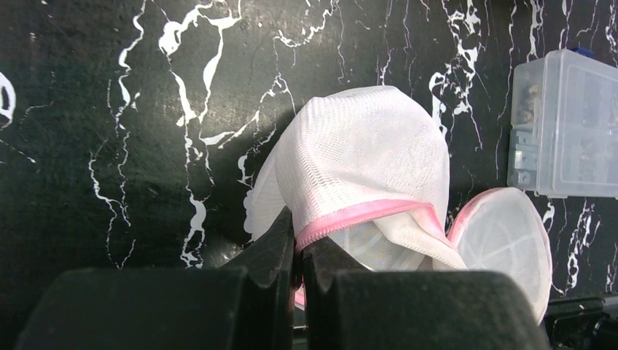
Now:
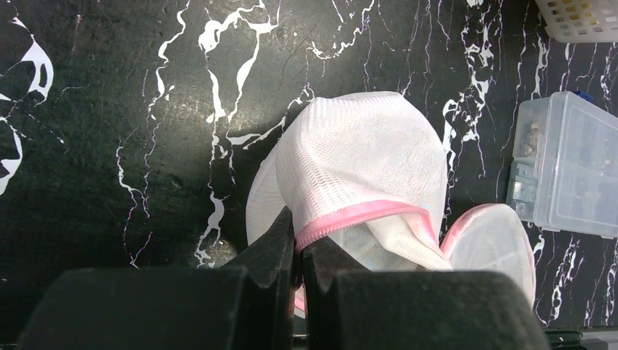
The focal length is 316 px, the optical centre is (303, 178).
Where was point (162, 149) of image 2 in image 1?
[135, 158]
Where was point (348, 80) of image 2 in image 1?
[322, 65]
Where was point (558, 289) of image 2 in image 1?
[574, 256]
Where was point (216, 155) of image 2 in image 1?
[191, 158]
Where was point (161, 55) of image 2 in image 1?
[122, 64]
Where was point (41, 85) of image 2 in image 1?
[5, 108]
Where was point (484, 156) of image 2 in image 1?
[479, 127]
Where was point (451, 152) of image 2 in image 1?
[442, 127]
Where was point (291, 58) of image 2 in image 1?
[259, 50]
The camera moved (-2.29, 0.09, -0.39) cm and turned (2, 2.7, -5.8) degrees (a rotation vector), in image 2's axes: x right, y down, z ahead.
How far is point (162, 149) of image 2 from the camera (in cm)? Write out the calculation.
In image 1: (135, 158)
Lens distortion: small
Without the rotation = (135, 158) rotated by (-2, -2.7, 5.8) degrees = (118, 151)
Shift in x = 118 - 162 = -44 px
Pixels from centre = 118 - 303 = -185 px
Depth = (focal length × move right - pixels from centre × move ahead) / shift = (316 × (-2.29) - (-185) × (-0.39)) / (-44) = (-723.64 - 72.15) / (-44) = -795.79 / (-44) = 18.1 cm
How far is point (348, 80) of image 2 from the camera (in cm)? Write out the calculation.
In image 1: (322, 65)
Lens distortion: small
Without the rotation = (322, 65) rotated by (-2, -2.7, 5.8) degrees = (318, 79)
Shift in x = 318 - 348 = -30 px
Pixels from centre = 318 - 303 = 15 px
Depth = (focal length × move right - pixels from centre × move ahead) / shift = (316 × (-2.29) - 15 × (-0.39)) / (-30) = (-723.64 - (-5.85)) / (-30) = -717.79 / (-30) = 23.9 cm
